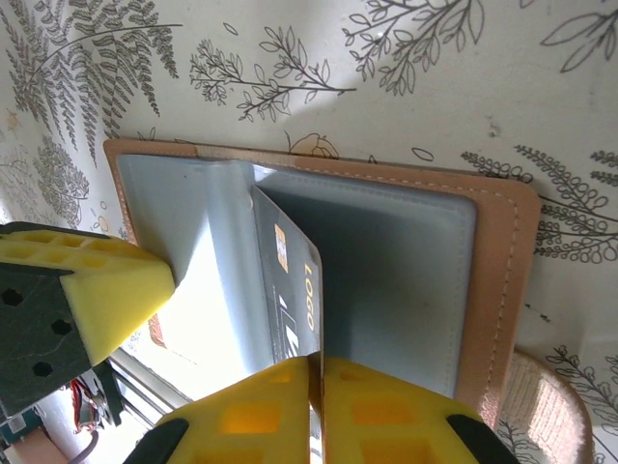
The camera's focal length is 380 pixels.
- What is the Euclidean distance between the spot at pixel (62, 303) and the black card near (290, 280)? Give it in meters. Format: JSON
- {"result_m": 0.078}
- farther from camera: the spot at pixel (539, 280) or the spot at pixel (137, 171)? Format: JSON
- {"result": "spot at pixel (137, 171)"}
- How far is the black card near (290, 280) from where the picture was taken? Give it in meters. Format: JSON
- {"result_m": 0.114}
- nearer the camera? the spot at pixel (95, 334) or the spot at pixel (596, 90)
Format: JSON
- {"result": "spot at pixel (596, 90)"}
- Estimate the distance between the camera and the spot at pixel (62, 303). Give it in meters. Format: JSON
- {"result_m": 0.125}
